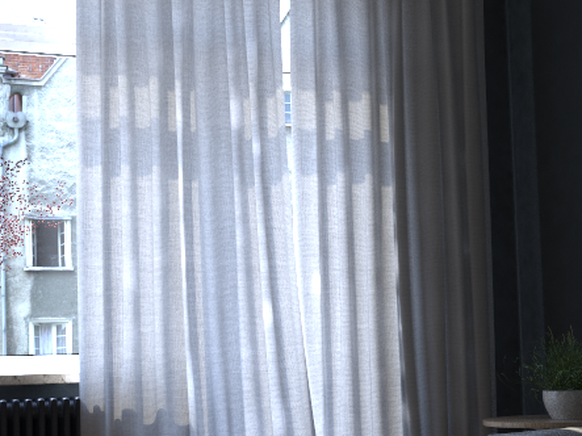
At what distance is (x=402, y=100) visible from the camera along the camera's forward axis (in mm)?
4995

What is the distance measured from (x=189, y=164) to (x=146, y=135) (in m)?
0.20

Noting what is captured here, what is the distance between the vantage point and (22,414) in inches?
171

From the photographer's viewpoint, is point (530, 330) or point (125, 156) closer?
point (125, 156)

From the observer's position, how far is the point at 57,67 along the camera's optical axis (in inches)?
193

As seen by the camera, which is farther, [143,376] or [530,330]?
[530,330]

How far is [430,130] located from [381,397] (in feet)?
3.82

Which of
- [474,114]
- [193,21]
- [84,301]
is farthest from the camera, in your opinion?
[474,114]

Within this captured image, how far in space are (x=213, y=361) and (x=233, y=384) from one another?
121 millimetres

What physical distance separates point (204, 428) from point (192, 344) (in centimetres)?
33

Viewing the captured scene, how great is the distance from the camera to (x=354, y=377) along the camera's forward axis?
478 centimetres

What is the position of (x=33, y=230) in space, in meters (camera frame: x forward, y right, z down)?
(4.77, -1.05, 0.05)

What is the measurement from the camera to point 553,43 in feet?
16.9

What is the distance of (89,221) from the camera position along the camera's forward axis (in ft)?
14.6

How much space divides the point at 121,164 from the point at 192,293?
57 cm

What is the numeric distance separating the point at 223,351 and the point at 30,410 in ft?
2.51

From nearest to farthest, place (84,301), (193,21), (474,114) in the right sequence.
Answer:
(84,301), (193,21), (474,114)

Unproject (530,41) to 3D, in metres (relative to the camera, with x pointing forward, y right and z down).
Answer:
(5.33, 1.09, -0.80)

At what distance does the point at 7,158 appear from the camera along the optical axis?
15.6 ft

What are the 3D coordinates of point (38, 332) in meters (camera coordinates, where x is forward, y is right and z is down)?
(4.72, -1.02, 0.47)

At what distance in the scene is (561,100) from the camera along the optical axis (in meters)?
5.09

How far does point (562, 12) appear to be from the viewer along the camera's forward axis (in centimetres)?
510

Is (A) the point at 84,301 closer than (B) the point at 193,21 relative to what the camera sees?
Yes
